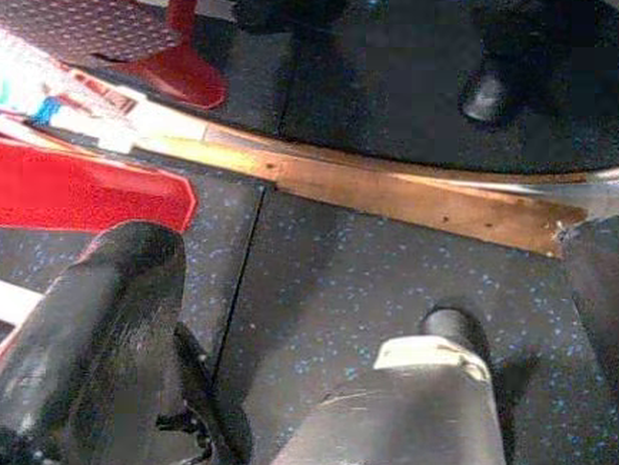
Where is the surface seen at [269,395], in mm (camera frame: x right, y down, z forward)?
(-45, 183, 650)

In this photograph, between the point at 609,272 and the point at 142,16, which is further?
the point at 142,16

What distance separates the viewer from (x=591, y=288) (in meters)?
0.093

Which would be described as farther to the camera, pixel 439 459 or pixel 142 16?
pixel 142 16

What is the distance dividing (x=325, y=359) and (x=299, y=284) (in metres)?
0.089

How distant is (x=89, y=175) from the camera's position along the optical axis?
53.4 centimetres

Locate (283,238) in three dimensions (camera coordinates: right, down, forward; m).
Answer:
(-0.030, 0.006, 0.668)

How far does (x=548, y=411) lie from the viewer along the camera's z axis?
0.580 meters

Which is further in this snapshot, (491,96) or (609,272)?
(491,96)

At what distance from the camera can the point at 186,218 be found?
27.08 inches

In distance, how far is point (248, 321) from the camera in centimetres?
66.5

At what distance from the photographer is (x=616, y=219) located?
0.091m

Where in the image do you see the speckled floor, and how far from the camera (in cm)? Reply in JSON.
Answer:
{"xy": [326, 272], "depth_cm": 65.2}

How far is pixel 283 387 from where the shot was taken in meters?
0.647

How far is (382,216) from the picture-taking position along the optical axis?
644mm

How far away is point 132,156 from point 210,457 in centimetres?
37.2

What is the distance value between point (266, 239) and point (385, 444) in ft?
1.693

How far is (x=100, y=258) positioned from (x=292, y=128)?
544 millimetres
